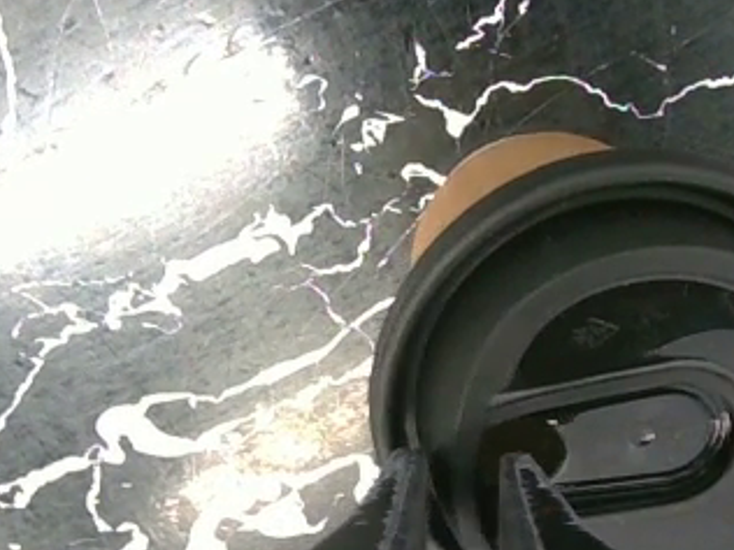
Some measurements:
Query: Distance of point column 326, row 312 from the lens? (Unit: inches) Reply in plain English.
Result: From the viewpoint of this photo, point column 326, row 312 is 9.7 in away.
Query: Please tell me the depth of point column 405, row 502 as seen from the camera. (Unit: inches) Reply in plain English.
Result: Point column 405, row 502 sits 4.5 in from the camera.
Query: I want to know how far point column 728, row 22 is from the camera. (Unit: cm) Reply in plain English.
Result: The camera is separated from point column 728, row 22 by 22.1 cm.
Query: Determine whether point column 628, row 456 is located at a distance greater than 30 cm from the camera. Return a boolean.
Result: false
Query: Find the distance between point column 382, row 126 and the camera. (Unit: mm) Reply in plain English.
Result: In this image, the depth of point column 382, row 126 is roughly 230 mm.
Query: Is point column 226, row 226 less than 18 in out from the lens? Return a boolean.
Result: true
